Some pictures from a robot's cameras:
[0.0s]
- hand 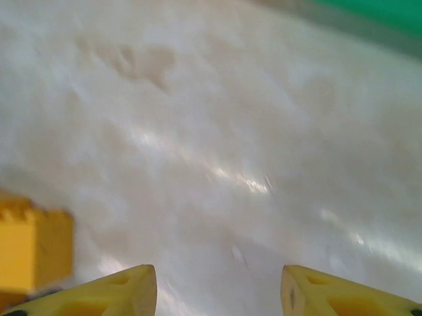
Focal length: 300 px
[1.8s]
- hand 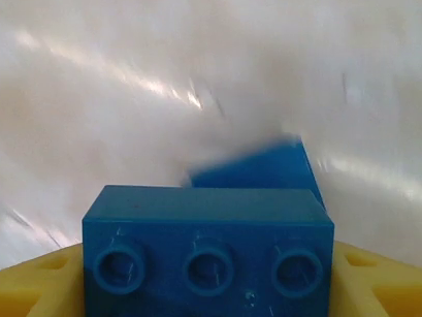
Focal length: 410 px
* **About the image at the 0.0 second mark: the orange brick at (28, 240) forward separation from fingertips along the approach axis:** 2.5 inches.
